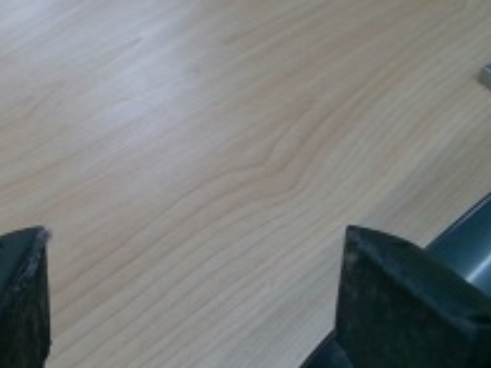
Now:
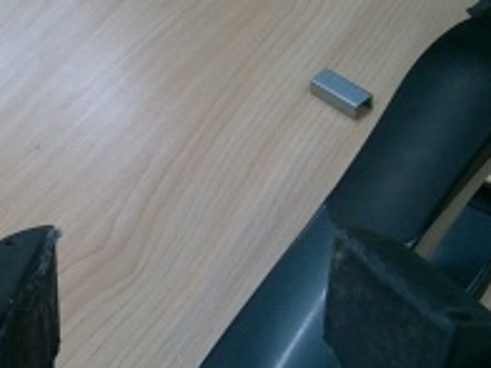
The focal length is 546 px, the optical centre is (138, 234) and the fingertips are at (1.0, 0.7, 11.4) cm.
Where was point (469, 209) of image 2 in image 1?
out of view
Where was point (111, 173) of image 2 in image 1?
[272, 106]
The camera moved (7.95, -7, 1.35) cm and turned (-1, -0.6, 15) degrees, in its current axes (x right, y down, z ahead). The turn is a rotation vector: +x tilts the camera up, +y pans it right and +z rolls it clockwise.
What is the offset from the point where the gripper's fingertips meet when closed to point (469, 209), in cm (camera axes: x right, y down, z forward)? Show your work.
Same point in image 1: out of view, so can't triangulate
Depth ≈ 22.9 cm
Right of the camera = (x - centre x) * depth / focal length = (469 - 138) * 22.9 / 546 = 13.9 cm
Down from the camera = (y - centre y) * depth / focal length = (209 - 234) * 22.9 / 546 = -1.0 cm
Offset = (right, down, depth) - fingertips = (13.9, -1.0, 22.9) - (1.0, 0.7, 11.4) = (12.9, -1.7, 11.5) cm
Would closing now pinch that exact spot? no
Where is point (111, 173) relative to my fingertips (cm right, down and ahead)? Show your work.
Same point in image 1: (272, 106)
Lens distortion: small
With the camera's turn undone = (272, 106) rotated by (1, 0.6, -15) degrees = (239, 64)
Shift in x = 239 - 111 = 128 px
Pixels from centre = 239 - 138 = 101 px
Depth = (focal length * move right - pixels from centre * move ahead) / shift = (546 * 7.95 - 101 * 1.35) / 128 = (4340.7 - 136.35) / 128 = 4204.35 / 128 = 32.8 cm
Right of the camera = (x - centre x) * depth / focal length = (111 - 138) * 32.8 / 546 = -1.6 cm
Down from the camera = (y - centre y) * depth / focal length = (173 - 234) * 32.8 / 546 = -3.7 cm
Offset = (right, down, depth) - fingertips = (-1.6, -3.7, 32.8) - (1.0, 0.7, 11.4) = (-2.6, -4.4, 21.4) cm
Would closing now pinch that exact spot? no
